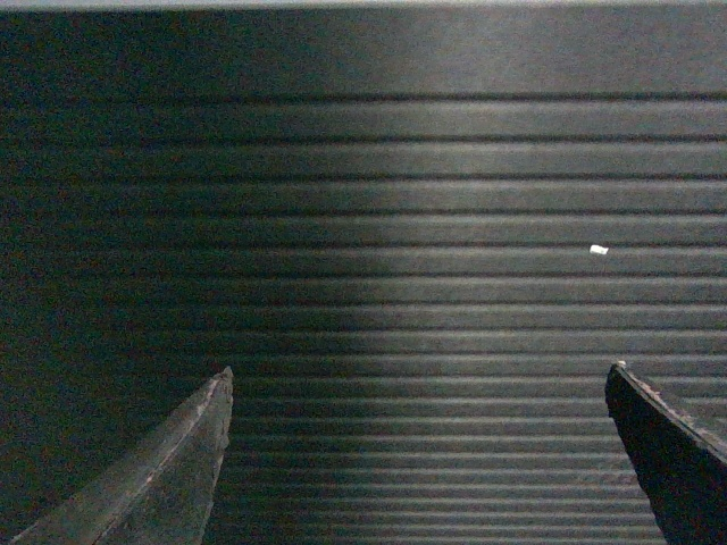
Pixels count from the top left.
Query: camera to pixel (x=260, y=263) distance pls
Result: around 29 centimeters
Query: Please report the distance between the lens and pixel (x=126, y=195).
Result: around 27 centimeters
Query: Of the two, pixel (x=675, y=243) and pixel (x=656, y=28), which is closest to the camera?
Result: pixel (x=656, y=28)
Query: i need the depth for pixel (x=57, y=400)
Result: around 35 centimeters
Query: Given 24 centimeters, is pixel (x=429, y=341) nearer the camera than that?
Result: nope
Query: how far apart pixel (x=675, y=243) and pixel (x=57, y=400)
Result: around 45 centimeters
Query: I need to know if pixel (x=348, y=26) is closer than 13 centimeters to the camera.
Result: nope
